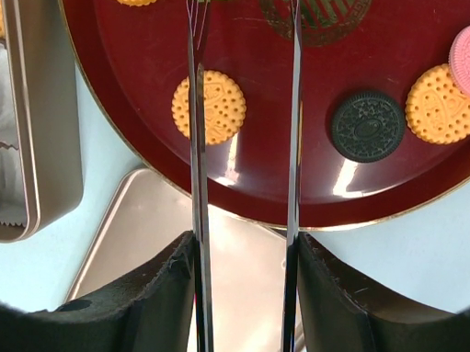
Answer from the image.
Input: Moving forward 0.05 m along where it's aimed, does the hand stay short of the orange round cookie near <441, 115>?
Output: yes
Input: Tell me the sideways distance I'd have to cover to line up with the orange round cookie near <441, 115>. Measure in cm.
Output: I'd say 12.1 cm to the right.
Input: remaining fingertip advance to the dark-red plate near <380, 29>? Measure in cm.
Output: 13.7 cm forward.
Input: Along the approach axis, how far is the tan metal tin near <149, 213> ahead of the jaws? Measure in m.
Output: About 0.081 m along the axis.
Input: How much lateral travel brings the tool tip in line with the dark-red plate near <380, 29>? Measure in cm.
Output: About 8.2 cm to the right, I think.
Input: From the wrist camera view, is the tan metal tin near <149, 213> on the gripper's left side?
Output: yes
